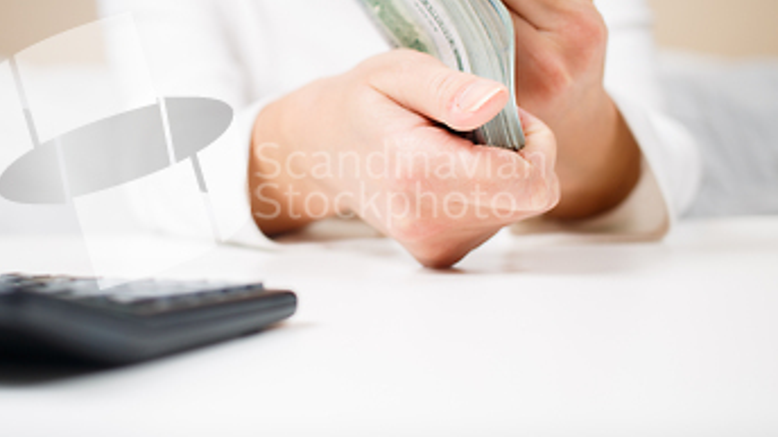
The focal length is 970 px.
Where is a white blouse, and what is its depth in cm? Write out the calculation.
Position in the image: (315, 28)
Endpoints: (98, 1), (659, 82)
Apparent size = √((659 − 98)² + (82 − 1)²) = 567 px
Actual size ≈ 39.7 cm
Distance from the camera = focal length × actual size / apparent size = 970 × 39.7 / 567 = 67.9 cm
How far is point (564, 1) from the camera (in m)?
0.354
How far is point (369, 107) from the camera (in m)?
0.346
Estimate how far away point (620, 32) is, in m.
0.605
